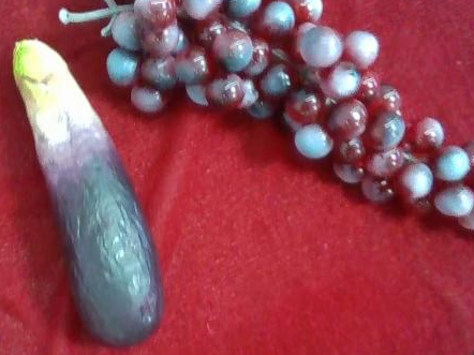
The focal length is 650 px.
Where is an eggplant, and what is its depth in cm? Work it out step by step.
Pixel: (108, 247)
Opposite edges: (54, 50), (133, 344)
Apparent size = √((133 - 54)² + (344 - 50)²) = 304 px
Real size ≈ 14.6 cm
Depth = focal length · real size / apparent size = 650 · 14.6 / 304 = 31.2 cm
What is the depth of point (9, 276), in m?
0.323
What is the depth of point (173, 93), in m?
0.341
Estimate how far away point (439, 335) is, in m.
0.357
